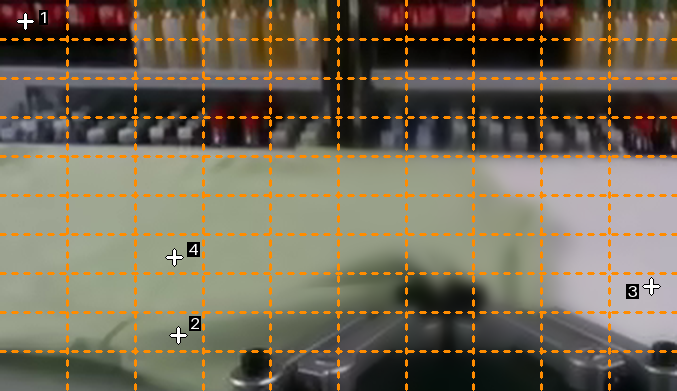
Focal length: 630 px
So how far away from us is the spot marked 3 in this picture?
0.420m
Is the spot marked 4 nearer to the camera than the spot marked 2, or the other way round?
the spot marked 2
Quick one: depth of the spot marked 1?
1.463m
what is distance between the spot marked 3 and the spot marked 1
1.452m
